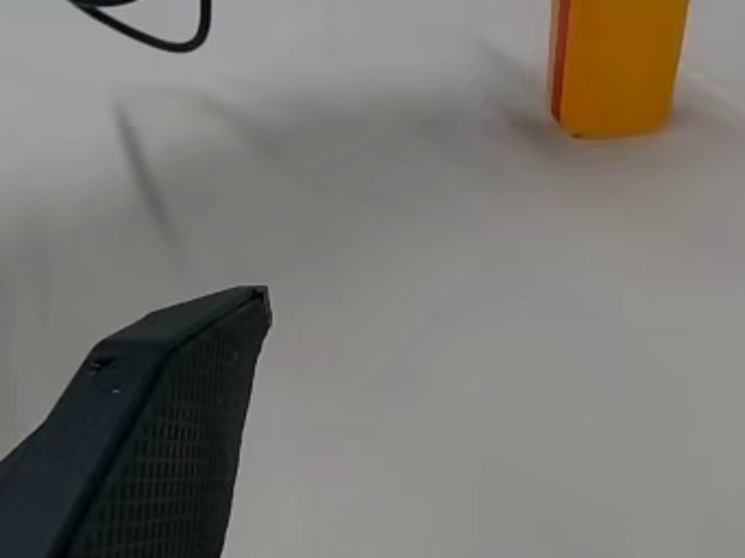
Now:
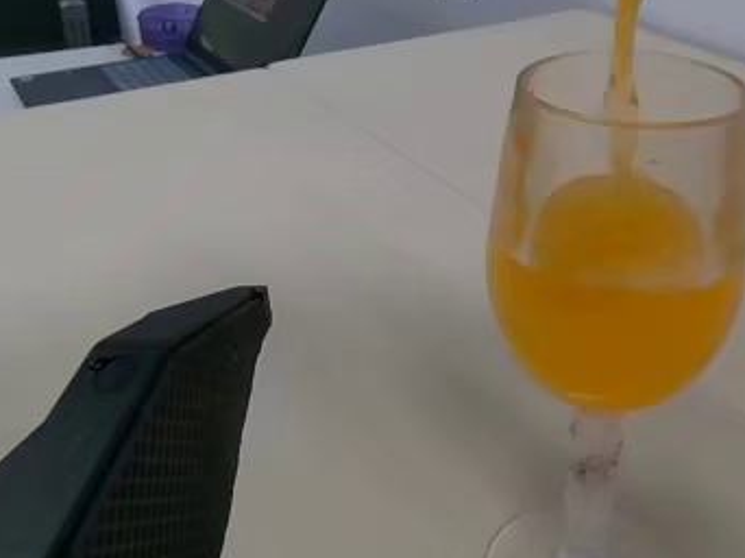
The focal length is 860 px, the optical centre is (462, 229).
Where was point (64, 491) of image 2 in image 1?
on the gripper
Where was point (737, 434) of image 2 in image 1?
out of view
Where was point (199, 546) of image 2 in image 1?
on the gripper
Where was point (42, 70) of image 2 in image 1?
out of view
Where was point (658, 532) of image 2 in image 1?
out of view
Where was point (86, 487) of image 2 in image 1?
on the gripper
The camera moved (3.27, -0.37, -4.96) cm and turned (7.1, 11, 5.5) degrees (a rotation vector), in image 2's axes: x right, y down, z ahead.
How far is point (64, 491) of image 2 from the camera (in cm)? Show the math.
Same point in image 1: it moves with the camera, so can't triangulate
Depth by eye ≈ 6.1 cm
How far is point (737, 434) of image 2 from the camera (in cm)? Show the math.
Same point in image 1: out of view, so can't triangulate
Depth by eye ≈ 34.6 cm
